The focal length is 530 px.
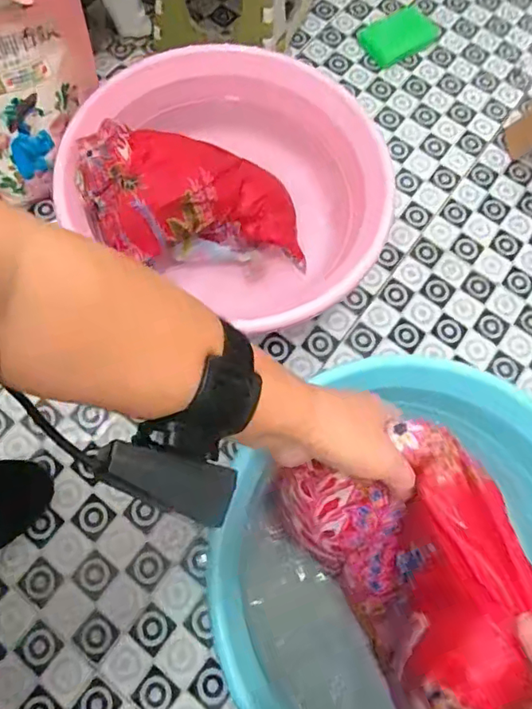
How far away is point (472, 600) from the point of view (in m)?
0.306

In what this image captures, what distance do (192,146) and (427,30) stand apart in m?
0.507

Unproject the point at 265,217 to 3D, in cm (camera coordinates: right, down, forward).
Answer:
(-0.1, -15.0, 56.0)

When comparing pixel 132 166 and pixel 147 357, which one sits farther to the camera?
pixel 132 166

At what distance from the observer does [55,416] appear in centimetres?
57.3

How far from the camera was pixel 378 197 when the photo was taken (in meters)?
0.561

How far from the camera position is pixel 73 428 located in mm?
570

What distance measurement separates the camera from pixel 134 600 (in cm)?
53.0

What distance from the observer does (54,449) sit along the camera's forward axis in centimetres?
55.8

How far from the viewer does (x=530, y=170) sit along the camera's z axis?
0.732 metres

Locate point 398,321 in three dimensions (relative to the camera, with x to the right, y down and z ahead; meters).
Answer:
(0.158, -0.042, 0.646)

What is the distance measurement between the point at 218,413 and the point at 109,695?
0.386m

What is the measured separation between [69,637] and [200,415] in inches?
14.60

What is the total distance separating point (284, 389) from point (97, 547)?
0.357 meters

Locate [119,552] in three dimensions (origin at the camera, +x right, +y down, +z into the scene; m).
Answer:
(-0.149, 0.197, 0.541)

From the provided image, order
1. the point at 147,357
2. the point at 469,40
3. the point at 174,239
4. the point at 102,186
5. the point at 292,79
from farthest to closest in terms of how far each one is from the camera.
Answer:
the point at 469,40, the point at 292,79, the point at 174,239, the point at 102,186, the point at 147,357

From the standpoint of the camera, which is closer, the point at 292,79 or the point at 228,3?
the point at 292,79

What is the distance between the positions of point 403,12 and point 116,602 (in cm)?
90.7

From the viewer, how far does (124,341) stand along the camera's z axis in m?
0.232

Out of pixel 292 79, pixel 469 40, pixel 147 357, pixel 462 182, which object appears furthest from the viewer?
pixel 469 40

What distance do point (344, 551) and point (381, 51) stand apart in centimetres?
71.6

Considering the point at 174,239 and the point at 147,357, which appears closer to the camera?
the point at 147,357

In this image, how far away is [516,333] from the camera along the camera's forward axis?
2.172 feet
